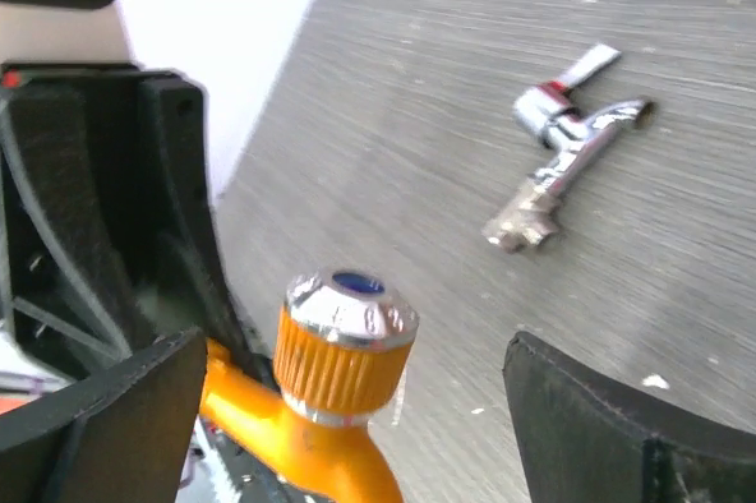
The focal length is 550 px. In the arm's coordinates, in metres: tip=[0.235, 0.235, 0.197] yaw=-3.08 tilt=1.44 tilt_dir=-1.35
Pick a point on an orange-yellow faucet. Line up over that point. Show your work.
Orange-yellow faucet: at (347, 322)
Going straight down, the gripper lands at: (351, 339)
Gap right in the image ≈ 0.006 m
Gap up in the image ≈ 0.002 m
Image right, in the arm's axes = (cos(yaw), sin(yaw)) = (cos(-3.08), sin(-3.08)) = (-0.998, -0.062)
Image up, in the arm's axes = (-sin(yaw), cos(yaw)) = (0.062, -0.998)
Move = gap right · image right + gap up · image up = 0.006 · (-0.998, -0.062) + 0.002 · (0.062, -0.998) = (-0.006, -0.002) m
New position = tip + move = (0.235, 0.235) + (-0.006, -0.002) = (0.229, 0.233) m
Length of the move = √((-0.006)² + (-0.002)²) = 0.006 m
Lined up before the move (within 0.02 m)? 0.006 < 0.02, so yes
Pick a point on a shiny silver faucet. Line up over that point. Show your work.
Shiny silver faucet: at (577, 134)
Going straight down, the gripper lands at: (351, 339)
Gap right in the image ≈ 0.009 m
Gap up in the image ≈ 0.159 m
Image right, in the arm's axes = (cos(yaw), sin(yaw)) = (cos(-3.08), sin(-3.08)) = (-0.998, -0.062)
Image up, in the arm's axes = (-sin(yaw), cos(yaw)) = (0.062, -0.998)
Move = gap right · image right + gap up · image up = 0.009 · (-0.998, -0.062) + 0.159 · (0.062, -0.998) = (0.001, -0.159) m
New position = tip + move = (0.235, 0.235) + (0.001, -0.159) = (0.236, 0.076) m
Length of the move = √(0.001² + (-0.159)²) = 0.159 m
Lined up before the move (within 0.02 m)? 0.159 ≥ 0.02, so no
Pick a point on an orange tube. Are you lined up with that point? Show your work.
Orange tube: at (326, 457)
Going straight down, the gripper lands at: (351, 339)
Gap right in the image ≈ -0.025 m
Gap up in the image ≈ -0.027 m
Image right, in the arm's axes = (cos(yaw), sin(yaw)) = (cos(-3.08), sin(-3.08)) = (-0.998, -0.062)
Image up, in the arm's axes = (-sin(yaw), cos(yaw)) = (0.062, -0.998)
Move = gap right · image right + gap up · image up = -0.025 · (-0.998, -0.062) + (-0.027) · (0.062, -0.998) = (0.023, 0.028) m
New position = tip + move = (0.235, 0.235) + (0.023, 0.028) = (0.258, 0.263) m
Length of the move = √(0.023² + 0.028²) = 0.036 m
Lined up (within 0.02 m)? 0.036 ≥ 0.02, so no
